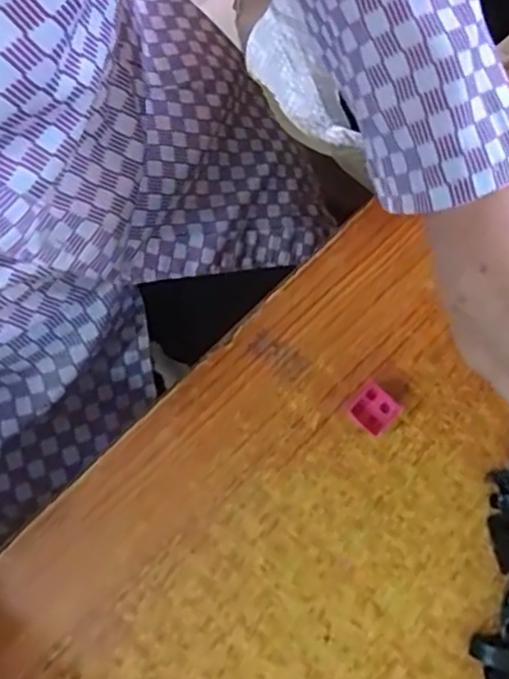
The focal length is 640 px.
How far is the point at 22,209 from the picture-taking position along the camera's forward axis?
283 millimetres

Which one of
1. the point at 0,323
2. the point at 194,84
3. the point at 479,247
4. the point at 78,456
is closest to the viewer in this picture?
the point at 479,247

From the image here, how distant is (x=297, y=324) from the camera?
36.2 cm

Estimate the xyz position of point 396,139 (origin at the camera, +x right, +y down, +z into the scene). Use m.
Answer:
(0.065, -0.092, 0.279)

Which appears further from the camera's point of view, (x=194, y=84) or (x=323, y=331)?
(x=194, y=84)

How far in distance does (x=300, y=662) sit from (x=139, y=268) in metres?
0.230

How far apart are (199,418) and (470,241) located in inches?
6.83

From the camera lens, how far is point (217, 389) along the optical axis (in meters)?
0.363

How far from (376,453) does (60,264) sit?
190 millimetres

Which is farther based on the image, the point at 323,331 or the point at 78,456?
the point at 78,456

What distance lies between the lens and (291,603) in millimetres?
358

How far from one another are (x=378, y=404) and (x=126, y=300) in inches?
6.87

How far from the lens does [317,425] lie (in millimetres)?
359

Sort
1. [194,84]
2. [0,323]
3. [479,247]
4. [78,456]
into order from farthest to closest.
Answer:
[78,456], [194,84], [0,323], [479,247]

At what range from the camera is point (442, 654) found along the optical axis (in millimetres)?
349

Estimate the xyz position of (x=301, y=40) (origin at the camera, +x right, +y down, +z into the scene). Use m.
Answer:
(0.034, -0.215, 0.433)

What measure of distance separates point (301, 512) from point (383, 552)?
0.047 metres

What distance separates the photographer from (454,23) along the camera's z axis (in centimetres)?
24.8

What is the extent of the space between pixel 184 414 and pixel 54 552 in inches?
3.54

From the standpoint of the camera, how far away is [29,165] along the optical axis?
27.5 centimetres

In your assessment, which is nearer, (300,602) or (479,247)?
(479,247)

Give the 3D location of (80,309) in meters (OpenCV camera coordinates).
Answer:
(-0.098, -0.022, 0.397)

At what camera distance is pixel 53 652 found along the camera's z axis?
367 millimetres
